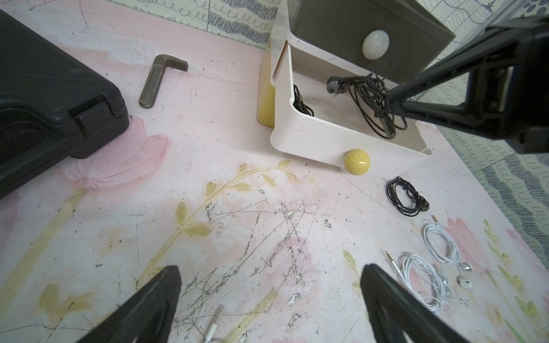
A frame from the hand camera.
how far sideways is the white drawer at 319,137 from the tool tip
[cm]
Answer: 5.3 cm to the right
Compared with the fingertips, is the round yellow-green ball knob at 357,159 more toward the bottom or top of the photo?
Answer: top
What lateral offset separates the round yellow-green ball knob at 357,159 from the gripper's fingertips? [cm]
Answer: 9.8 cm to the right
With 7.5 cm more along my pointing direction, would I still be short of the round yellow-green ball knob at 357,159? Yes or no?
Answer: yes
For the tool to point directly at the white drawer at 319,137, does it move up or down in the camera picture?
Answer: up
